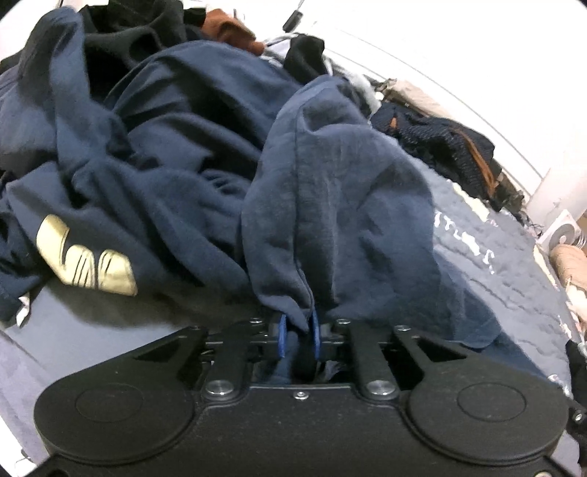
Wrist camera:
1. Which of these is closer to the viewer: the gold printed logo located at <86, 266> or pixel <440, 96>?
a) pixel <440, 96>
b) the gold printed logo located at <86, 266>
b
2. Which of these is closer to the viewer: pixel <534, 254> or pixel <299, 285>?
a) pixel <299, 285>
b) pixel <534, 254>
a
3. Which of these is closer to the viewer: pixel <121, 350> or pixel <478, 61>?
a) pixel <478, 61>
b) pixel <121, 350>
b
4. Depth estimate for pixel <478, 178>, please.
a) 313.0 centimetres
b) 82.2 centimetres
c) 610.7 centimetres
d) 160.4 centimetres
b
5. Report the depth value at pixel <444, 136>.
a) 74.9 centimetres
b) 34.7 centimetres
a
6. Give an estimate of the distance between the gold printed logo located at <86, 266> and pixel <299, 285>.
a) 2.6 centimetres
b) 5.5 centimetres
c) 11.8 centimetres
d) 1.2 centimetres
c
